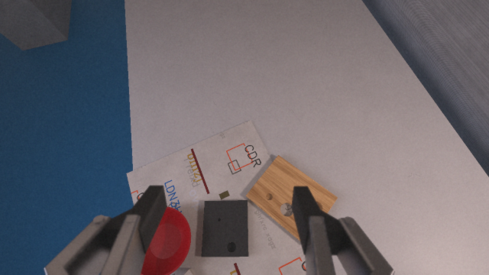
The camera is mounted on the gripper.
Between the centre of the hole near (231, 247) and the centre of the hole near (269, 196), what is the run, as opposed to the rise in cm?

10.2

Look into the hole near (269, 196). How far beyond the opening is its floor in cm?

0.4

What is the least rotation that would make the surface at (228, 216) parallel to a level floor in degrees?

0

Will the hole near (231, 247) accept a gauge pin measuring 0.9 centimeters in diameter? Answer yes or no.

Yes

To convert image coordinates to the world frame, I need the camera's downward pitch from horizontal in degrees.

66

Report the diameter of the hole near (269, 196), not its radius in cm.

1.2

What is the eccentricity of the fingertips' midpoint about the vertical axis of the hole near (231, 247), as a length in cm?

4.5

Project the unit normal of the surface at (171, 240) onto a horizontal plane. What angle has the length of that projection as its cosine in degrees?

90

